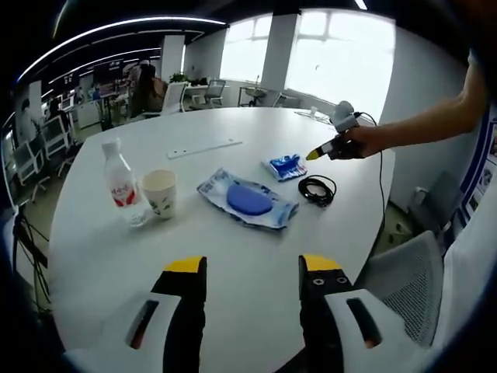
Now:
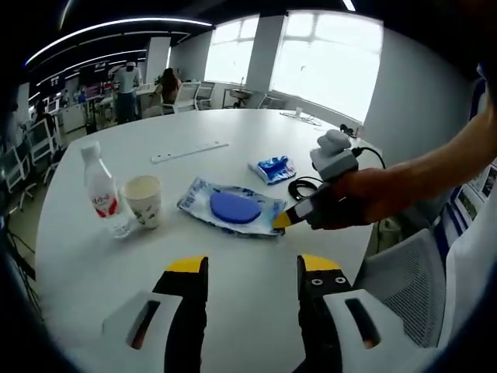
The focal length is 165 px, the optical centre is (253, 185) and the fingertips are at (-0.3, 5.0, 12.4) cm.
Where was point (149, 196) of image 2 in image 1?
[165, 189]
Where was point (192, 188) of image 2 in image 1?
[206, 181]
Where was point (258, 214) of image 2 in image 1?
[269, 208]
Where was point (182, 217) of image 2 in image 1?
[194, 210]
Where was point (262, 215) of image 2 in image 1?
[271, 210]
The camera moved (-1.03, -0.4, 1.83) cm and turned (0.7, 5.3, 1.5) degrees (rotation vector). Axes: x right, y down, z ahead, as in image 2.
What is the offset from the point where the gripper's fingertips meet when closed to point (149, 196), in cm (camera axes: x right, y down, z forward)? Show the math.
In image 1: (165, 189)
Lens distortion: too large to triangulate
Depth by eye ≈ 21.5 cm
Right of the camera ≈ -15.8 cm
Down from the camera ≈ 1.7 cm
From the fingertips = (right, down, depth) - fingertips = (-15.8, 1.7, 21.5) - (-0.3, 5.0, 12.4) = (-15.5, -3.3, 9.1) cm
Between the fingers? no
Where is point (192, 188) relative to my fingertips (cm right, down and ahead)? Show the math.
In image 1: (206, 181)
Lens distortion: small
With the camera's turn undone = (206, 181) rotated by (-0.7, -5.3, -1.5) degrees = (189, 184)
Parallax in y = 184 - 188 = -4 px, too small to triangulate
Depth by eye ≈ 33.9 cm
Right of the camera ≈ -13.2 cm
Down from the camera ≈ 0.6 cm
From the fingertips = (right, down, depth) - fingertips = (-13.2, 0.6, 33.9) - (-0.3, 5.0, 12.4) = (-12.9, -4.4, 21.5) cm
Between the fingers? no
